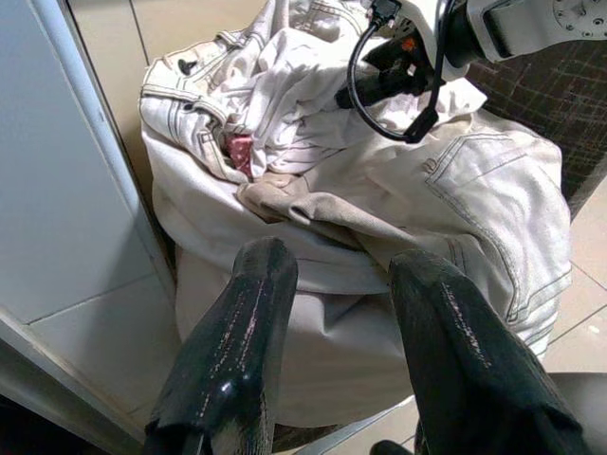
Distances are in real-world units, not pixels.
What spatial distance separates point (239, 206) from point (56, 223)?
0.479 ft

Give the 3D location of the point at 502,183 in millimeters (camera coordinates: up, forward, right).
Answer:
(34, 295, 150)

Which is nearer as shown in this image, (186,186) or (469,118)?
(186,186)

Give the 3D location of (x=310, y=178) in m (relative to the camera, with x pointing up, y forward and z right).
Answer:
(0.045, 0.351, 0.003)

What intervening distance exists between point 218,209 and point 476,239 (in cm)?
18.4

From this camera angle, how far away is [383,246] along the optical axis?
271mm

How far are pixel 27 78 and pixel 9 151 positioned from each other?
0.165 feet

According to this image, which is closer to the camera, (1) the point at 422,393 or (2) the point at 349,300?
(1) the point at 422,393

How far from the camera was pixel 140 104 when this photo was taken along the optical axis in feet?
0.985

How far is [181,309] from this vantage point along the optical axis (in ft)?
1.375

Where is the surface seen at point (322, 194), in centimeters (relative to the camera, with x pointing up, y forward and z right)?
(2.3, 26.5, 1.1)

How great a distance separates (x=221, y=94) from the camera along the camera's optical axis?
32.7cm

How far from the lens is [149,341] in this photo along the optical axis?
487 millimetres

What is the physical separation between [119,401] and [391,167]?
516mm

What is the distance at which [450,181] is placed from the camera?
291mm

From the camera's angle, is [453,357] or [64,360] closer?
[453,357]

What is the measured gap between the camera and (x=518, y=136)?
13.53 inches

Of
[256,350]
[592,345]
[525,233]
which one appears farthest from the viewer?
[592,345]

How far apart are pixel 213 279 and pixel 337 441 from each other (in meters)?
0.588

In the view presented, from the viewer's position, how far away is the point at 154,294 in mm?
422

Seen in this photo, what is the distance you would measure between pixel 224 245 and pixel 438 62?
22.1 cm

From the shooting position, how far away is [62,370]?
1.342ft

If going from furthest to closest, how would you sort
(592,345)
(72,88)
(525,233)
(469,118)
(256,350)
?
1. (592,345)
2. (469,118)
3. (525,233)
4. (72,88)
5. (256,350)
